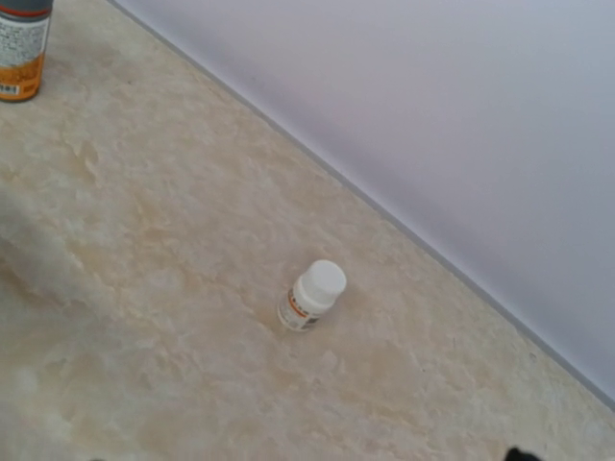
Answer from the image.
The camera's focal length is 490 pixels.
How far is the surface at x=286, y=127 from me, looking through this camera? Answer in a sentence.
I'd say 56.7 cm.

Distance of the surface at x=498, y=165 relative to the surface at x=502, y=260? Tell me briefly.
Straight line: 11.6 cm.

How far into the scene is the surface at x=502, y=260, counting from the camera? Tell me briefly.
Close to 53.4 cm.

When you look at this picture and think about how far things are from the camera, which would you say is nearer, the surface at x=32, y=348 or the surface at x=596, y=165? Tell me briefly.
The surface at x=32, y=348, I think.

